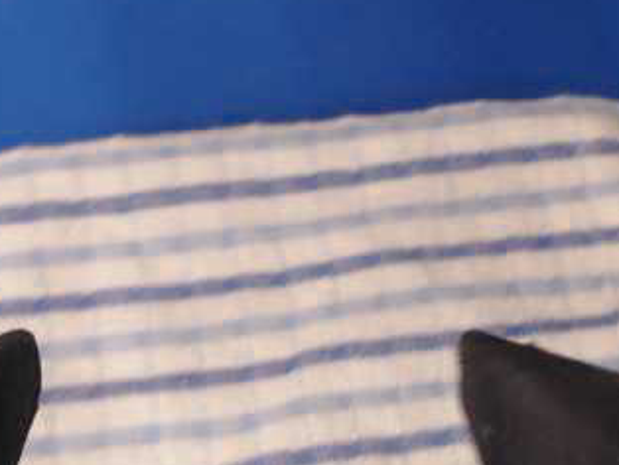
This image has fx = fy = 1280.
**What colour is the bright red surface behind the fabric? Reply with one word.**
Blue

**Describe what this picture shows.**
A pale cloth with bluish stripes lies against a blue background, with two dark gripper tips at the lower left and right.

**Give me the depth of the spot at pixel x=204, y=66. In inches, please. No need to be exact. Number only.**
15

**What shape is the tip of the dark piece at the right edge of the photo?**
It narrows to a blunt, rounded point.

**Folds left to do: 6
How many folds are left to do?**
6 folds

